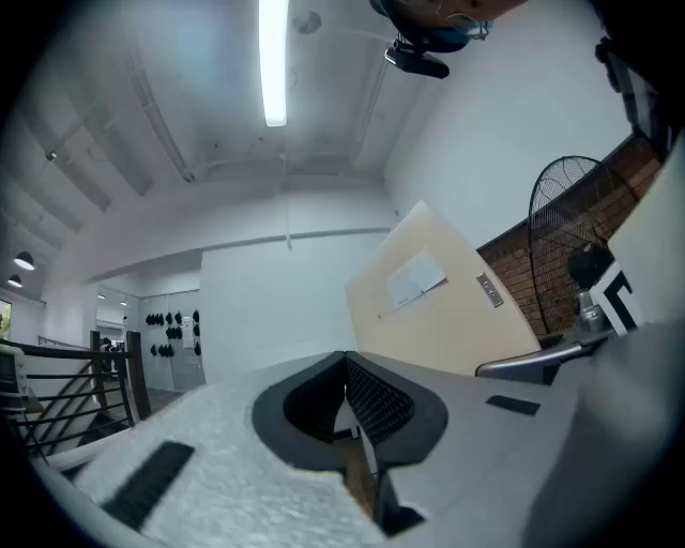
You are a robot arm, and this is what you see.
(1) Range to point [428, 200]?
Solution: 1.60 m
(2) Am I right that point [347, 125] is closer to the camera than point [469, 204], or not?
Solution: no
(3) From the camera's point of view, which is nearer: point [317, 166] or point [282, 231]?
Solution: point [282, 231]
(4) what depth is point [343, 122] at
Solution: 1.64 m
